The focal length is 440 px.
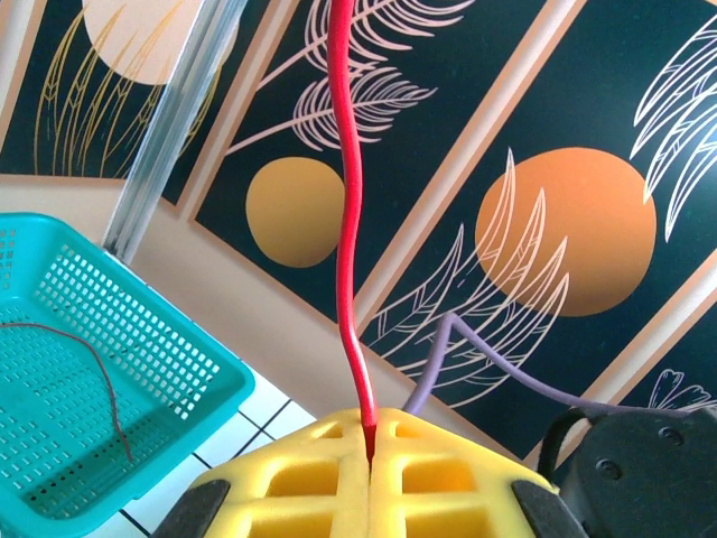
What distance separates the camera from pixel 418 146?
0.634 meters

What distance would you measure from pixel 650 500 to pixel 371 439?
10.7 centimetres

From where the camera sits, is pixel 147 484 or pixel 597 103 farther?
pixel 597 103

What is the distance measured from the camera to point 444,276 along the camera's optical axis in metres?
0.656

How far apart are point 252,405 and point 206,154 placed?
413 millimetres

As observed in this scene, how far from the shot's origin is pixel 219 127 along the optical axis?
28.32 inches

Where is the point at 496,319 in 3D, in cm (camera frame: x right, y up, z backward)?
(20.4, -7.0, -64.3)

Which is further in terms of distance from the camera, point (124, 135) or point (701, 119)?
point (124, 135)

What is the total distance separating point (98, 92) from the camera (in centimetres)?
59.6

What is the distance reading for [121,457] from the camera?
1.446ft

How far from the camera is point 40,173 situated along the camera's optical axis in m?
0.595

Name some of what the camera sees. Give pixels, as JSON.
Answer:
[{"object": "red cable", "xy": [348, 168]}]

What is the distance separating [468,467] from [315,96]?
2.194 ft

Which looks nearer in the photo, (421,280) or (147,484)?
(147,484)

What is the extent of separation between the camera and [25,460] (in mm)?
395

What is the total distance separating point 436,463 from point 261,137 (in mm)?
695

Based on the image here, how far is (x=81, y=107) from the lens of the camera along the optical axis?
589 mm

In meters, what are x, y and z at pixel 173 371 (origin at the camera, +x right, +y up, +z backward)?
(-0.213, -0.116, -0.513)
